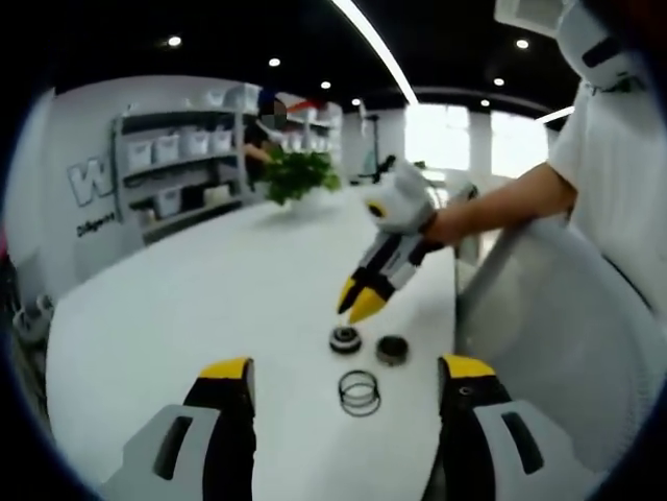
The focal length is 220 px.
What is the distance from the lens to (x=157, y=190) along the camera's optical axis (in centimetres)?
177.3

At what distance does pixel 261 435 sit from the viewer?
0.161 metres

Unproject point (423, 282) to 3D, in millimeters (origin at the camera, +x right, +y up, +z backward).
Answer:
(166, -53, -419)

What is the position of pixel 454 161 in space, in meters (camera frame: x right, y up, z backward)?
(2.574, 2.133, -4.192)

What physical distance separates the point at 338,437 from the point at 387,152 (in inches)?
213.92

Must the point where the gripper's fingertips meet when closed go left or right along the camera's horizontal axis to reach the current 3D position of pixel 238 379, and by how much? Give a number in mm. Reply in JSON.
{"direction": "left", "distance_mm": 51}

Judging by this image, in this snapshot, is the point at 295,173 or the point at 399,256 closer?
the point at 399,256

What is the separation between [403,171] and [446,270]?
0.994 ft

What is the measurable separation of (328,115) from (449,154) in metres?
2.788

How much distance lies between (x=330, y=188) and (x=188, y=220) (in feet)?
7.349

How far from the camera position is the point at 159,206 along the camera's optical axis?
163.6 cm

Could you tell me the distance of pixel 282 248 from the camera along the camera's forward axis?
61.8 cm

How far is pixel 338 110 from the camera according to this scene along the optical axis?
13.622ft

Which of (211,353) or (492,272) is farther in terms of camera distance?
(492,272)

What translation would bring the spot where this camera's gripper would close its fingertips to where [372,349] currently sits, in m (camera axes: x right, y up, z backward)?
(0.039, -0.066, -0.160)

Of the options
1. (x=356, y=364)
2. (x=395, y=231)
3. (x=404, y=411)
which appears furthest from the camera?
(x=395, y=231)

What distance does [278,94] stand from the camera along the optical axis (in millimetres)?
2960

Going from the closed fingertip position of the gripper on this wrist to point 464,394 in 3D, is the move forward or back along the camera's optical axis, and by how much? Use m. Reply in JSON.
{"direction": "back", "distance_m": 0.050}

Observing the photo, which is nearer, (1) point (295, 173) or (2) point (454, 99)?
(1) point (295, 173)

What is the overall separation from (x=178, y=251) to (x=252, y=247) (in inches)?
13.14

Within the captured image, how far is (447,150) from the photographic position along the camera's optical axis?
418.4 centimetres

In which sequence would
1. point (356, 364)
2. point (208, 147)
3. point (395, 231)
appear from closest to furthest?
point (356, 364) → point (395, 231) → point (208, 147)

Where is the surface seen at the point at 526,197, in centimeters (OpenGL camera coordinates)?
(27.3, 8.5, -23.1)

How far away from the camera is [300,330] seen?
316 mm

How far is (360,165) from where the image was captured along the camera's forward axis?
4.914 m

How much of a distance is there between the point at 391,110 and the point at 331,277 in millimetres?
5419

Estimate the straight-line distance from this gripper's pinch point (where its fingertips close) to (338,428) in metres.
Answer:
0.130
